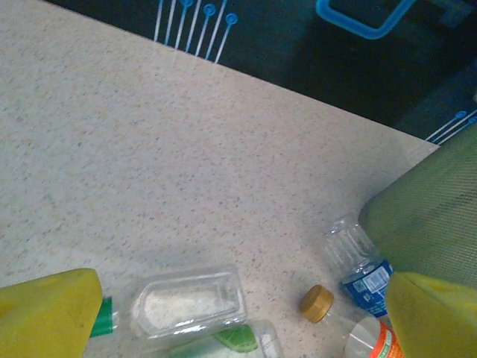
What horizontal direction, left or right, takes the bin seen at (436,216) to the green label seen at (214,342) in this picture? left
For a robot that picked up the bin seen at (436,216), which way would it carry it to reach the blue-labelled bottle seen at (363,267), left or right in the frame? left
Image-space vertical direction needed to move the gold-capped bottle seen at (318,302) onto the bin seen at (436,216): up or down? up
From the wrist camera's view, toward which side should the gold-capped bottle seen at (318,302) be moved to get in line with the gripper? left
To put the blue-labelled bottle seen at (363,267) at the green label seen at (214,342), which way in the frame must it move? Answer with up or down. down
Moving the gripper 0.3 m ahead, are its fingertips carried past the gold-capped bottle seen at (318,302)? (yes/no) yes
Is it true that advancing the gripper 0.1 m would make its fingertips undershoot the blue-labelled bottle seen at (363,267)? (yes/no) yes
